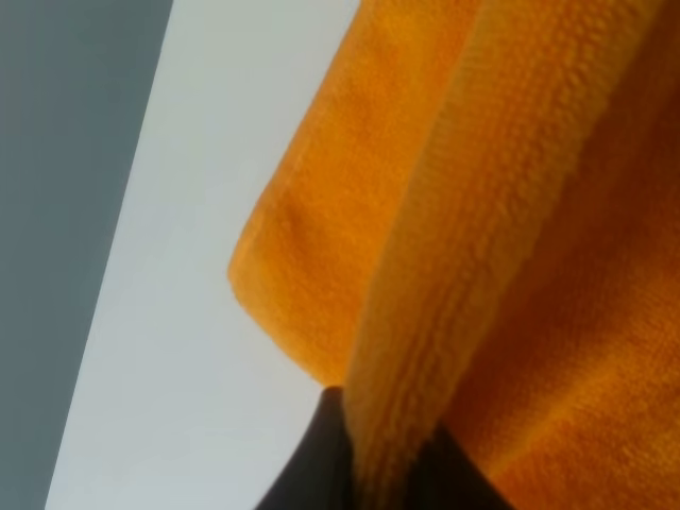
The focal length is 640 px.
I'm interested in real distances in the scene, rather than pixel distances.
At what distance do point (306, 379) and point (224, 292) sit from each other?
4.6 centimetres

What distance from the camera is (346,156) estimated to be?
0.582 feet

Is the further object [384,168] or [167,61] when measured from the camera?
[167,61]

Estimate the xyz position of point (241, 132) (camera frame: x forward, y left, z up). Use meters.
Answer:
(0.228, 0.034, 0.042)

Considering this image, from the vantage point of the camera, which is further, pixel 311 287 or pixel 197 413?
pixel 197 413

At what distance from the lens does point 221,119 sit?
234 mm

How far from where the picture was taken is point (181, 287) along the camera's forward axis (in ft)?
0.793

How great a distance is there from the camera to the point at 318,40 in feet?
0.689

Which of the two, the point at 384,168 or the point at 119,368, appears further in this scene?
the point at 119,368

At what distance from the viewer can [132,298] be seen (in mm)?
258

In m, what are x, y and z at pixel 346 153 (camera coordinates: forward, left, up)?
(0.177, -0.002, 0.027)

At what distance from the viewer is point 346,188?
0.585 ft

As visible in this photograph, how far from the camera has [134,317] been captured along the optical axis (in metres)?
0.256

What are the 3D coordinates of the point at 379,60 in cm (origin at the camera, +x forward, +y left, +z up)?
(17.2, -1.1, 5.1)

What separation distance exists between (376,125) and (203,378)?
0.115m

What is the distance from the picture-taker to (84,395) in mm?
272

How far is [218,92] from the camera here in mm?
236

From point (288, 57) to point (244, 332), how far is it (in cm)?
9.4

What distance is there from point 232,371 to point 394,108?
10.9 cm

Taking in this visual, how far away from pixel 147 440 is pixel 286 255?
111mm

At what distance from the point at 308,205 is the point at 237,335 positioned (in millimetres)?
65
